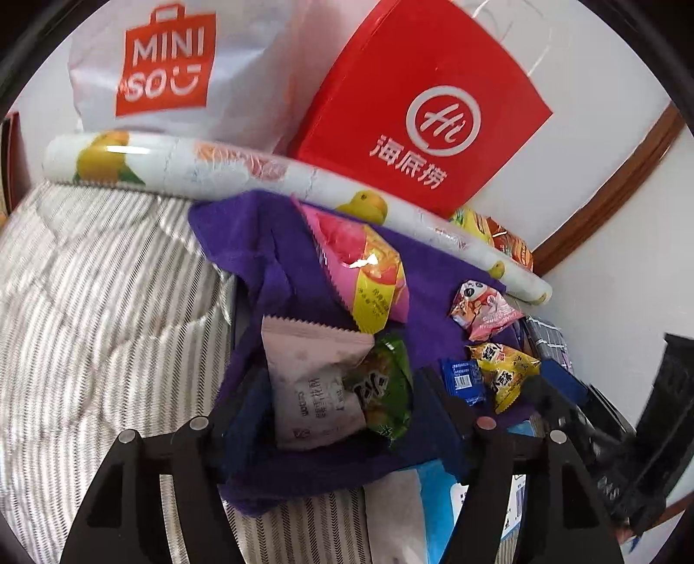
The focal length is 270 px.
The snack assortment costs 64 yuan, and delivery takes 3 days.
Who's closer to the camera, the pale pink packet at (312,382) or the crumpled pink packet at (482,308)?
Checking the pale pink packet at (312,382) against the crumpled pink packet at (482,308), the one with less depth is the pale pink packet.
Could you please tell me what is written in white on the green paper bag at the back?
The bag is red; it says "Hi" and "海底捞".
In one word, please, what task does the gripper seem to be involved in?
Grasping
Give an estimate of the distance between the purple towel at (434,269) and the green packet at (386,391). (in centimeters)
The green packet at (386,391) lies at a distance from the purple towel at (434,269) of about 20.3 centimetres.
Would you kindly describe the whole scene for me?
Several colourful snack packets lie on a purple cloth, which rests on a striped, quilted bed cover. Behind them are a long patterned roll, a white Miniso bag and a red bag with white lettering. Black gripper parts are visible at the bottom and right of the view.
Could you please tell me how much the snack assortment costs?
64 yuan
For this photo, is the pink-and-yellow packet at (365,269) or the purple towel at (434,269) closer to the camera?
The pink-and-yellow packet at (365,269) and the purple towel at (434,269) differ in depth, and the closer of them is the pink-and-yellow packet.
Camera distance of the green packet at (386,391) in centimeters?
The green packet at (386,391) sits 14.0 centimetres from the camera.
